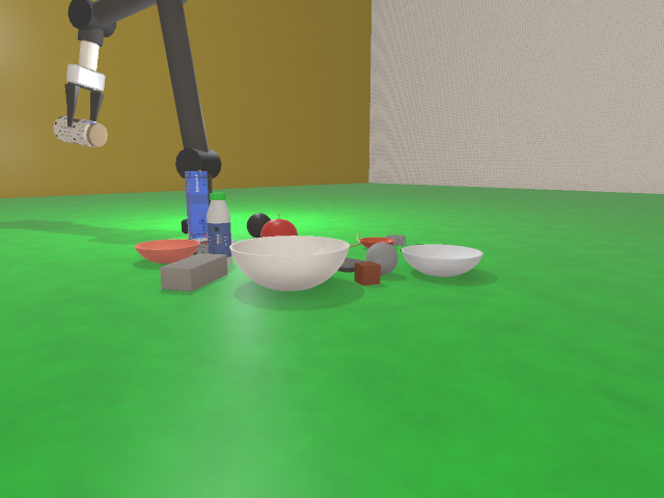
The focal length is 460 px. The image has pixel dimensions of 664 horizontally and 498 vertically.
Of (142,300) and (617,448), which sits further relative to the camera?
(142,300)

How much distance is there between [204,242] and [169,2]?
68.5 cm

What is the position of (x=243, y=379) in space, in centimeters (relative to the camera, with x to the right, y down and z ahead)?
(-8.0, 11.8, 41.6)

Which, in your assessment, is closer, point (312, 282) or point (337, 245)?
point (312, 282)

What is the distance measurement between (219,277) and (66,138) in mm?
932

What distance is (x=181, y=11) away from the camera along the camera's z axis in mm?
1216

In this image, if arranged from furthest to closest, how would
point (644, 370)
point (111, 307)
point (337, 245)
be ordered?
point (337, 245)
point (111, 307)
point (644, 370)

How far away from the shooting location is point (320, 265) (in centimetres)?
66.2

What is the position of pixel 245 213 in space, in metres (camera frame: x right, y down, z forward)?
(-0.342, -0.141, 1.815)

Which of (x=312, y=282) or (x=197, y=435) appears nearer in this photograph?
(x=197, y=435)

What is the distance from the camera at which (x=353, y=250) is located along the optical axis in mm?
1034

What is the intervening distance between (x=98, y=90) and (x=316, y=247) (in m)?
1.041

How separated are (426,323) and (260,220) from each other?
688 mm

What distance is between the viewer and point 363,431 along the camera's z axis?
33.5 cm

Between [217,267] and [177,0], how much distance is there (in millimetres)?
840

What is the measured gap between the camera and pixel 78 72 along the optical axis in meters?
1.319

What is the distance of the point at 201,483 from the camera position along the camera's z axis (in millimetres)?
280

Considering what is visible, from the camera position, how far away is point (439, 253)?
2.880ft

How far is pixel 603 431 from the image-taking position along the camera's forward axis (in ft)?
1.101

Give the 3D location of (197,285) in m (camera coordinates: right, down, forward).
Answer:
(-0.209, 0.057, 0.715)

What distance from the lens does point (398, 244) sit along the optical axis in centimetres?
109.0

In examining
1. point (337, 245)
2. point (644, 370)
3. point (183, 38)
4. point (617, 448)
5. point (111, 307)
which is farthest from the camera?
point (183, 38)

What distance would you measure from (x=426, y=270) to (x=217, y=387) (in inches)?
18.36
